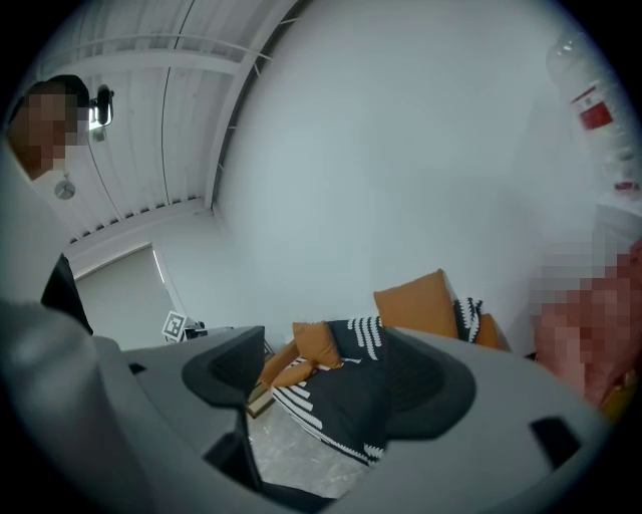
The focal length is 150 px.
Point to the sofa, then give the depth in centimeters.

(352, 387), 73 centimetres

